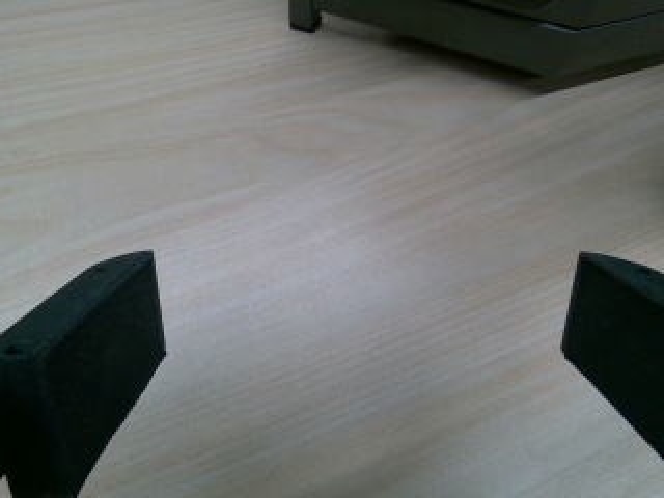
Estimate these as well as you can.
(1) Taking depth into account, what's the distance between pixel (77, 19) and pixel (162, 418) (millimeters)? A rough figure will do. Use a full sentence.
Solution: Measured in 3D, the distance from pixel (77, 19) to pixel (162, 418) is 155 millimetres.
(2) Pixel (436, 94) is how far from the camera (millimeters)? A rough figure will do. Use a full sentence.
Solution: Pixel (436, 94) sits 158 millimetres from the camera.
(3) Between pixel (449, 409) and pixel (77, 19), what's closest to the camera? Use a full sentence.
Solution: Of pixel (449, 409) and pixel (77, 19), the lower depth value goes to pixel (449, 409).
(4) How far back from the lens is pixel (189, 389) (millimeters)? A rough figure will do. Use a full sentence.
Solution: Along the camera's viewing axis, pixel (189, 389) is 95 millimetres out.
